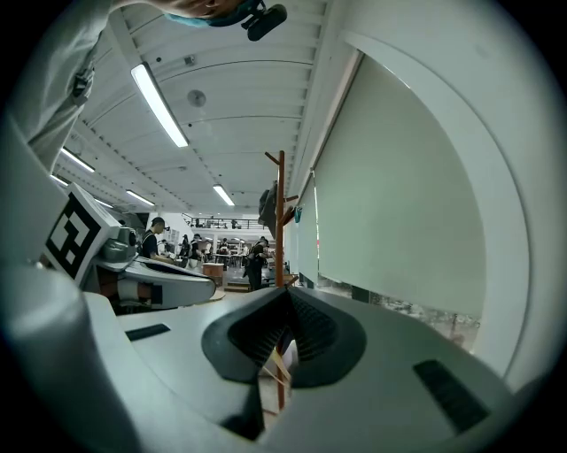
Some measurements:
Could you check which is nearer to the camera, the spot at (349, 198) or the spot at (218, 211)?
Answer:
the spot at (349, 198)
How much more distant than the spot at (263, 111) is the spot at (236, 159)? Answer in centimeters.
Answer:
Just about 90 centimetres.
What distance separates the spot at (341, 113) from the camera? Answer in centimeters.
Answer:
Close to 102 centimetres.
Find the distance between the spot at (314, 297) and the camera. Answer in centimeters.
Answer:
Around 9 centimetres.
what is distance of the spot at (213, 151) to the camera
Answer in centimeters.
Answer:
Looks like 202 centimetres.
